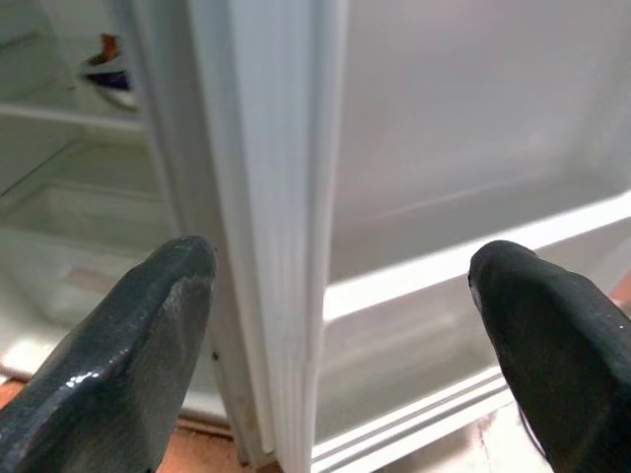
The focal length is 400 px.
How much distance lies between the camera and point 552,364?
0.227ft

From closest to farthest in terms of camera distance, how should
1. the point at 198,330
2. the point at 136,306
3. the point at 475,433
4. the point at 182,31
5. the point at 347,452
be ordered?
the point at 136,306 → the point at 198,330 → the point at 182,31 → the point at 347,452 → the point at 475,433

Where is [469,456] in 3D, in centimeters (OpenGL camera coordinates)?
(30.5, -43.6, -76.2)

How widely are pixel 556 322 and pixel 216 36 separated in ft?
0.476

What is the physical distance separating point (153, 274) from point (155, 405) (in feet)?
0.073

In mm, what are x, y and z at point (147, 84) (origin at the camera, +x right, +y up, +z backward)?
(-74, 66, -176)

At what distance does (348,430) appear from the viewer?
1.681ft

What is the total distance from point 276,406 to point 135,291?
0.309 metres

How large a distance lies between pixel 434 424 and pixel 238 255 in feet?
1.425

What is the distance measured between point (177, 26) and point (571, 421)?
177 millimetres

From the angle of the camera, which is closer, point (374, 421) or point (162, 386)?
point (162, 386)

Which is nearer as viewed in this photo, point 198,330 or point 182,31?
point 198,330

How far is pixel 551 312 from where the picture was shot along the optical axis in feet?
0.226

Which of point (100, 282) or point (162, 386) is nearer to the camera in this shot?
point (162, 386)

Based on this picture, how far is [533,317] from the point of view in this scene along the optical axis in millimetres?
74

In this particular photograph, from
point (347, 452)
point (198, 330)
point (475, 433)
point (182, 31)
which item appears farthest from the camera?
point (475, 433)

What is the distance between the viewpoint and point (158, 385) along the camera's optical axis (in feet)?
0.216

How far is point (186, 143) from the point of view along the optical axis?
0.196 meters

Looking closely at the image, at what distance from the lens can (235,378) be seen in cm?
37.1

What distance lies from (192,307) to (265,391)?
0.324 m

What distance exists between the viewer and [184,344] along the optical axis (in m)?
0.077

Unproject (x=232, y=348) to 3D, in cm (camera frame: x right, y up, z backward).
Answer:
(-6.9, -9.9, -33.8)

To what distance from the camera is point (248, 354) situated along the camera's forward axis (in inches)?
13.19
